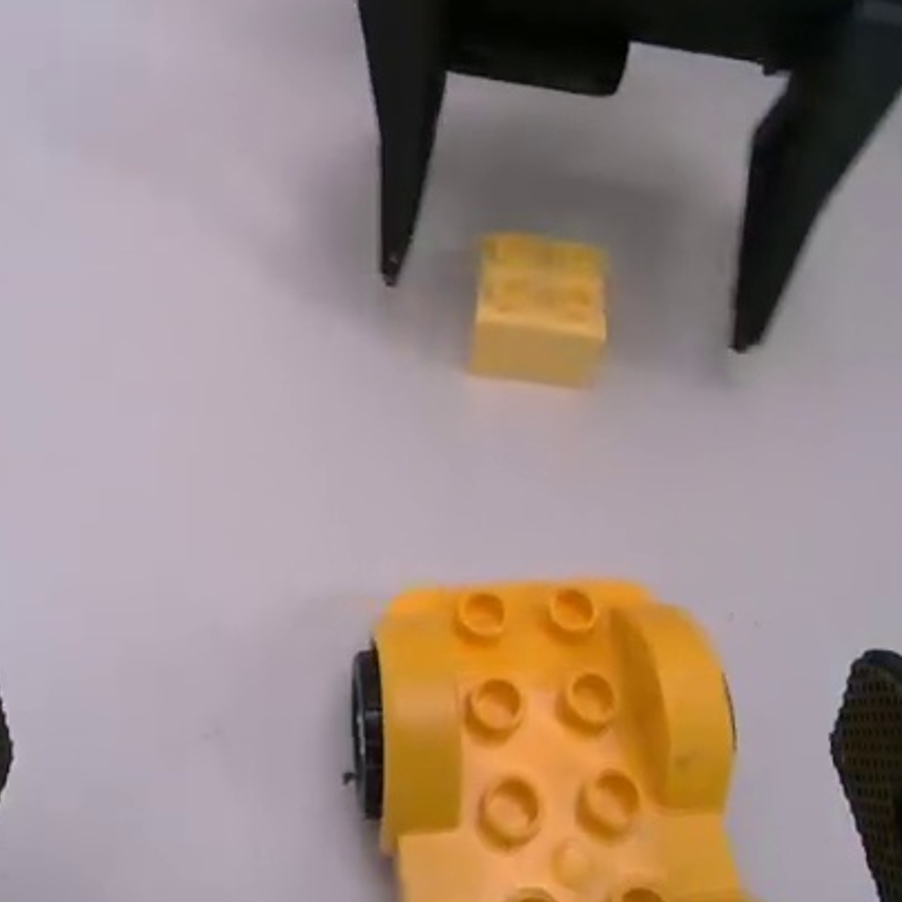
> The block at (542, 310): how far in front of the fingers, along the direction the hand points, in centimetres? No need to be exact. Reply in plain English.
The approach depth from the fingertips to the block at (542, 310) is about 13 centimetres.
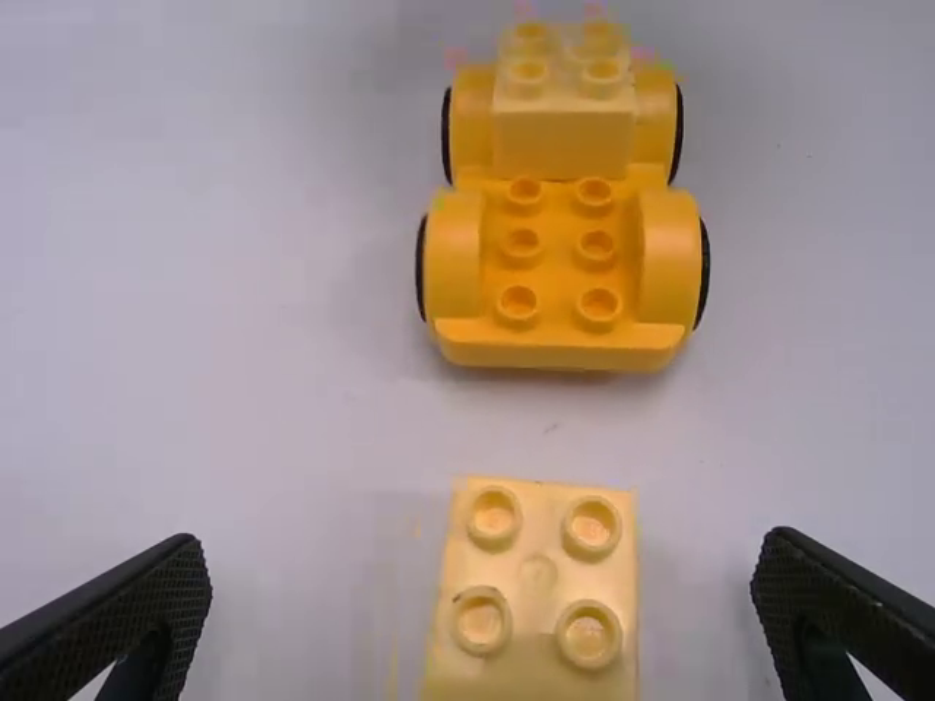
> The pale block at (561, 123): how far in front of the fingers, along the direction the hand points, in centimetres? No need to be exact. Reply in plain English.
The approach depth from the fingertips to the pale block at (561, 123) is about 7 centimetres.
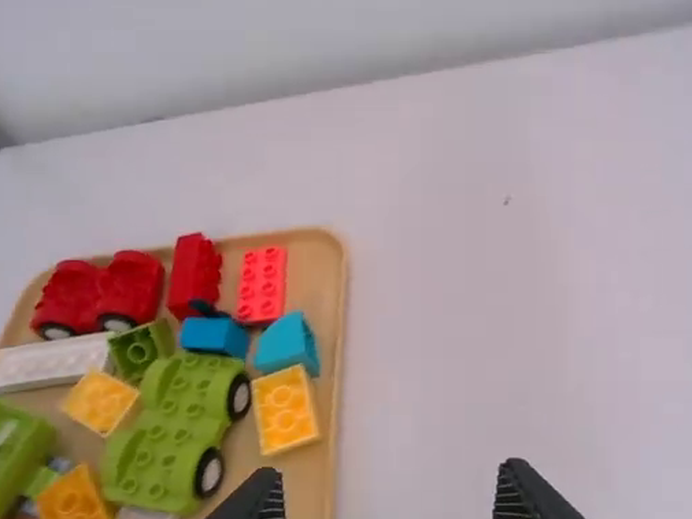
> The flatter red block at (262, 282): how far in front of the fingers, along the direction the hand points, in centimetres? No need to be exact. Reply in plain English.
The approach depth from the fingertips to the flatter red block at (262, 282) is about 28 centimetres.
